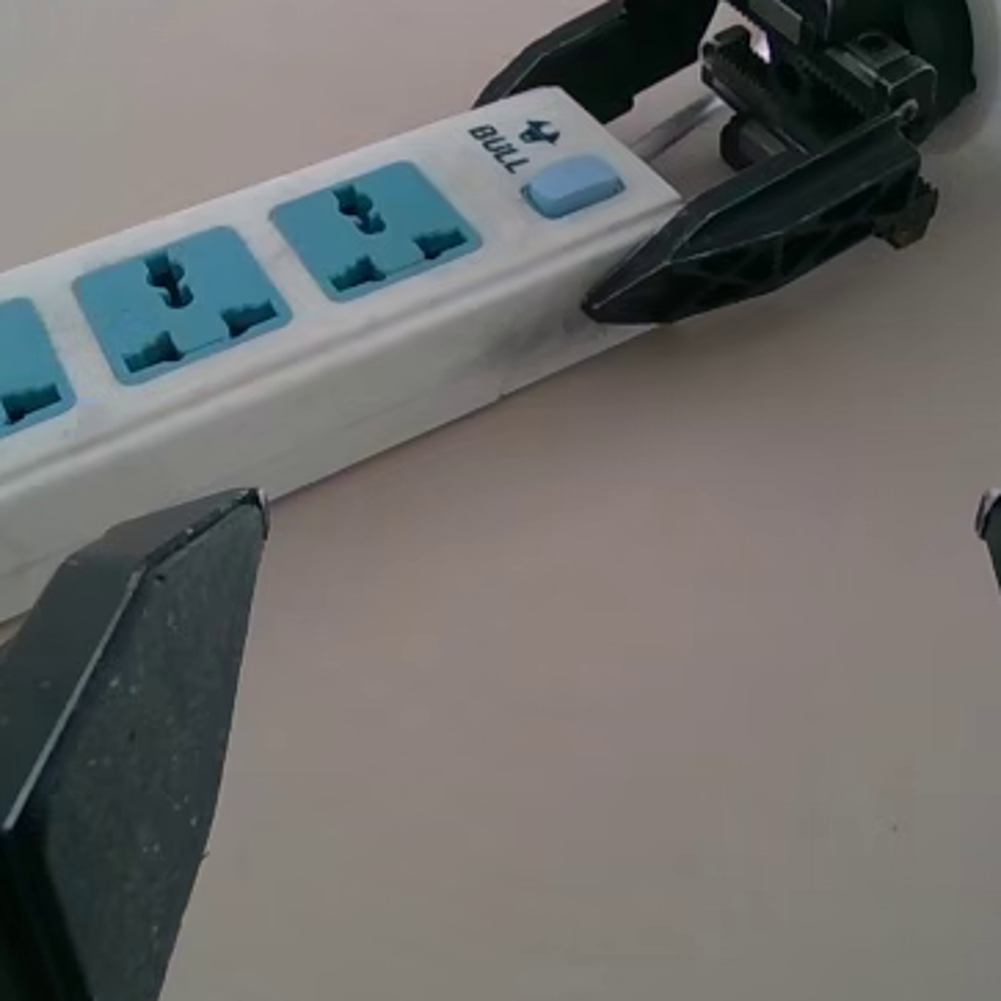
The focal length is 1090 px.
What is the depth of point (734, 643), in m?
0.211
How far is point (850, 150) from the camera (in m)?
0.226
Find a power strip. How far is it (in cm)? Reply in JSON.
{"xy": [263, 337], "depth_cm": 20.5}
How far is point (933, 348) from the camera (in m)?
0.264
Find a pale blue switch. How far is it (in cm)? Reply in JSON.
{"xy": [577, 180], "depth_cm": 22.9}
